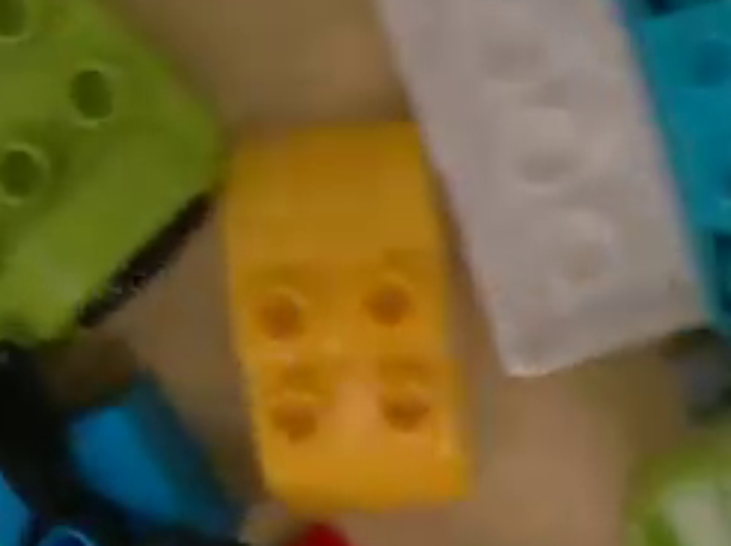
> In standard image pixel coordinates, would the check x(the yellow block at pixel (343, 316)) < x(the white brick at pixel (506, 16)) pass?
yes
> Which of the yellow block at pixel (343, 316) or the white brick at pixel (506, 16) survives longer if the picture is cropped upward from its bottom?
the white brick
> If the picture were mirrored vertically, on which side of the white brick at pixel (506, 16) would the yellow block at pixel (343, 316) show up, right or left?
left
